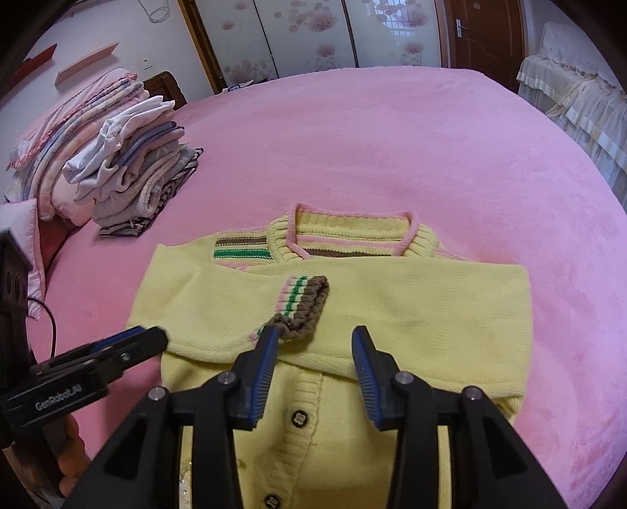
What distance separates the surface at 375,163 from the camera? (in centimeters) Number only.
Answer: 30.5
If I drew a straight line from the surface at 119,274 to the surface at 162,213, how long would it be? (in centimeters) Number only.
Answer: 14.7
Check whether the distance from the camera to the surface at 370,369 exceeds 4.8 cm. (Y/N)
Answer: Y
